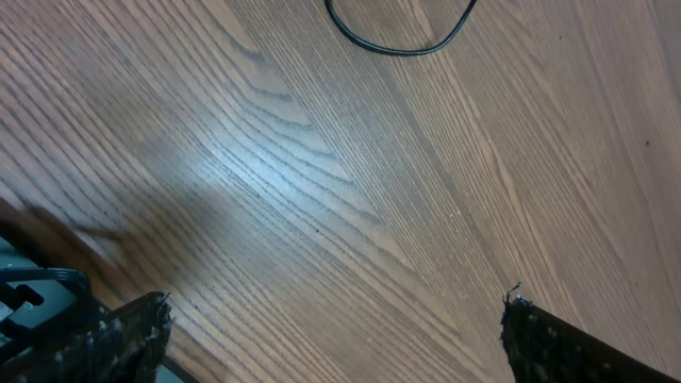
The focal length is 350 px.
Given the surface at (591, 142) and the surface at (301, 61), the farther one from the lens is the surface at (591, 142).
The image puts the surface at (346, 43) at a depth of 30 cm.
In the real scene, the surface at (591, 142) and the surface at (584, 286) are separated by 21 cm, point to point.
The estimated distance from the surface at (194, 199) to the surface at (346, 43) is 18 cm.
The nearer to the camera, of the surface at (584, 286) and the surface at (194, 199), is the surface at (194, 199).
